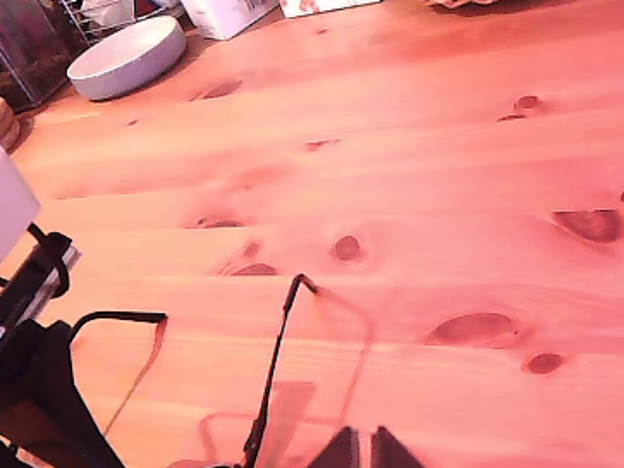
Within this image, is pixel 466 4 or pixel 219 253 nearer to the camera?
pixel 219 253

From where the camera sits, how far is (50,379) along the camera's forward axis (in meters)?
0.297

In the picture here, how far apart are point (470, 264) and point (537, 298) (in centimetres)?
4.6

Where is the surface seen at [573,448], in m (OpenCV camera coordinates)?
(0.093, 0.076, 0.269)

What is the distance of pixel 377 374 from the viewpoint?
338 millimetres

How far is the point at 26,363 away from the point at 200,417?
0.095m

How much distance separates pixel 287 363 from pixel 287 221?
0.424 ft

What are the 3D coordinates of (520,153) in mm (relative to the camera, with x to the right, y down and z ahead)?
(117, -45, 436)

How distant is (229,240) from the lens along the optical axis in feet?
1.604

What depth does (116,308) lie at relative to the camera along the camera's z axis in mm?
475

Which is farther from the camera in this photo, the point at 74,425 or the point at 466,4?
the point at 466,4

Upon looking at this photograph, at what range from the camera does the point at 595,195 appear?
1.243 ft

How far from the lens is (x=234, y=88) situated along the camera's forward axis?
0.700 meters

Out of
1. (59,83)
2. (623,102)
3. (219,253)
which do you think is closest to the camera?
(623,102)

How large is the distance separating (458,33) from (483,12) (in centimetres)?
3.1

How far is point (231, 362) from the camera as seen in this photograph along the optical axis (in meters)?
0.387

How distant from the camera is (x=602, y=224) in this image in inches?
14.11

